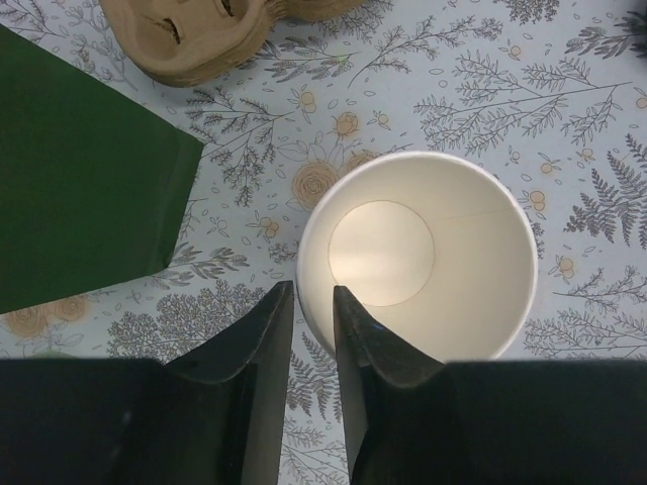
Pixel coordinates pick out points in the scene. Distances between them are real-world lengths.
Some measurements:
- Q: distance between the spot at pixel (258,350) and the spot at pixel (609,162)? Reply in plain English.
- The direct distance between the spot at pixel (258,350) and the spot at pixel (609,162) works out to 348 millimetres.
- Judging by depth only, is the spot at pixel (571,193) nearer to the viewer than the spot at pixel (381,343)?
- no
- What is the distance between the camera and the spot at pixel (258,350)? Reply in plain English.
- The camera sees the spot at pixel (258,350) at a depth of 85 millimetres.
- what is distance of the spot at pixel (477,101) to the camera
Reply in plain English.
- From where the picture was taken, the spot at pixel (477,101) is about 317 millimetres away.
